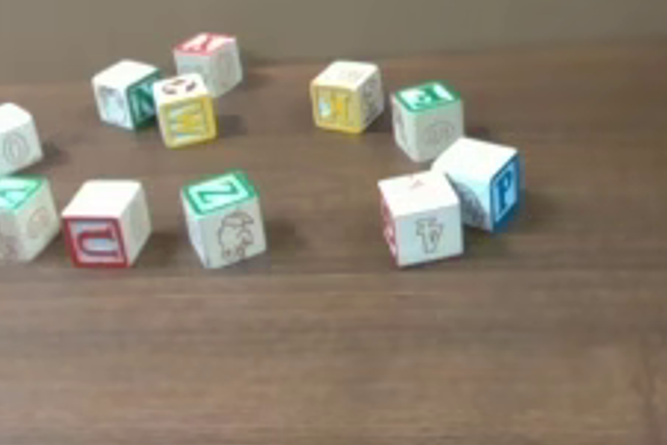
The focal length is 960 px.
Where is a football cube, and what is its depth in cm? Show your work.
Position in the image: (476, 163)
Endpoints: (463, 140), (509, 216)
Apparent span = √((509 − 463)² + (216 − 140)²) = 89 px
True span ≈ 4.1 cm
Distance = focal length × true span ÷ apparent span = 960 × 4.1 ÷ 89 = 44.2 cm
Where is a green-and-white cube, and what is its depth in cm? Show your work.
Position in the image: (219, 198)
Endpoints: (215, 178), (234, 264)
Apparent span = √((234 − 215)² + (264 − 178)²) = 88 px
True span ≈ 4.1 cm
Distance = focal length × true span ÷ apparent span = 960 × 4.1 ÷ 88 = 44.7 cm
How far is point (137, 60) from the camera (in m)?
0.658
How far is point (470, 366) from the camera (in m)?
0.365
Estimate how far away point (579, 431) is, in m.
0.330
